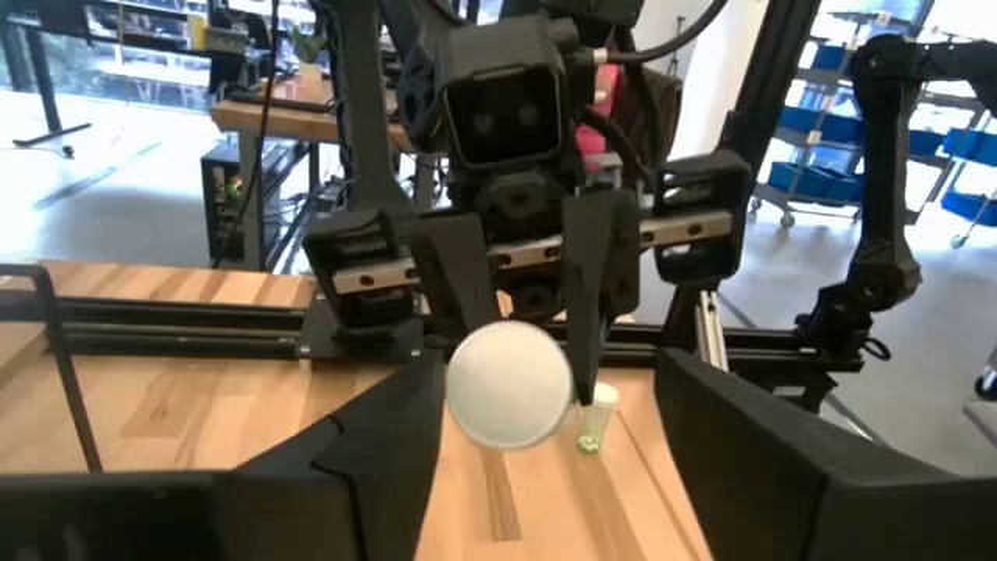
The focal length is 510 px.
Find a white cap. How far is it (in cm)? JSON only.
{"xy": [510, 390], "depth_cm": 9.8}
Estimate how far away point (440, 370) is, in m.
0.098
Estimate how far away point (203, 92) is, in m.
3.658
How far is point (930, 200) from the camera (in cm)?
427.2
